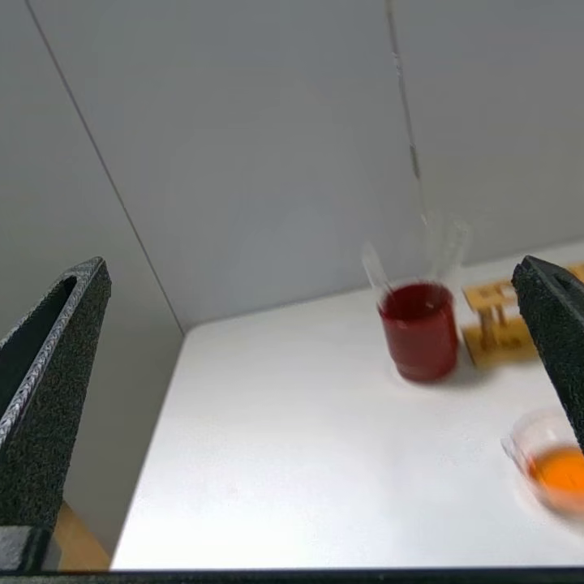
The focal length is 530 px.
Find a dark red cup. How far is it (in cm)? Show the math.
Position in the image: (411, 302)
Edge pixels: (413, 283), (425, 381)
Apparent span = √((425 - 413)² + (381 - 283)²) = 99 px
Physical span ≈ 11.0 cm
Distance from the camera = focal length · physical span / apparent span = 530 · 11.0 / 99 = 58.9 cm
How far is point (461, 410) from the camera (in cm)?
52.8
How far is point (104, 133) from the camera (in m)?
0.697
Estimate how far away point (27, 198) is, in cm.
75.5
